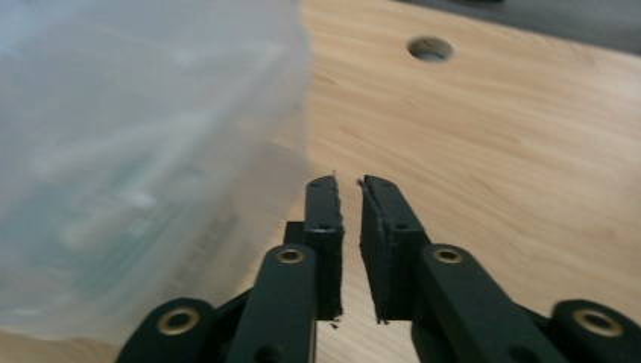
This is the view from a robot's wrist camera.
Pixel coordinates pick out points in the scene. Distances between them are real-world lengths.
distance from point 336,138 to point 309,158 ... 32mm
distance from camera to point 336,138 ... 289mm
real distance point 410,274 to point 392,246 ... 8mm
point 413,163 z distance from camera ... 270mm
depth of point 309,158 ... 277mm
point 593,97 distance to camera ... 309mm
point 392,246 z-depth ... 77mm
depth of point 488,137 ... 284mm
